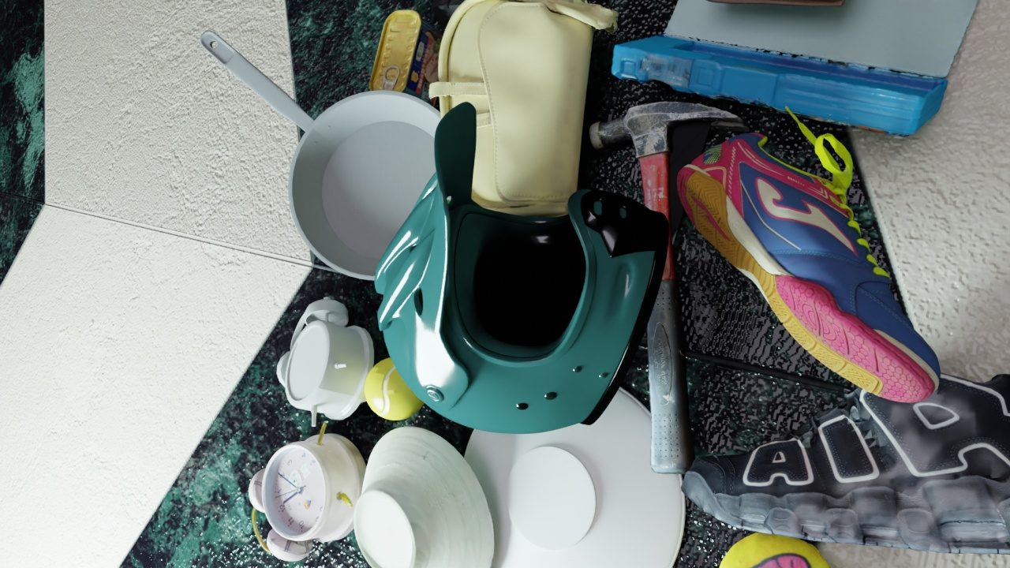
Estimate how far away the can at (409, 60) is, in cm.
80.9
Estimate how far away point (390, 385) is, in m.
0.718
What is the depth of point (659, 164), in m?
0.610
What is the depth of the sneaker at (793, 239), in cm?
50.8
